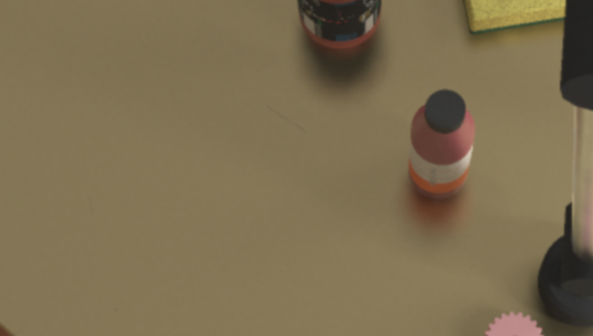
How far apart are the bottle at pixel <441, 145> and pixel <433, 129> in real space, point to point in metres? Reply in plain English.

Straight line: 0.02 meters.

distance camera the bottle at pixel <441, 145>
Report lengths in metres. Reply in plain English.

Somewhere near 1.15 meters.

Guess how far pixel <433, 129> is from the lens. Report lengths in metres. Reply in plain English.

The camera is 1.13 meters from pixel <433, 129>.

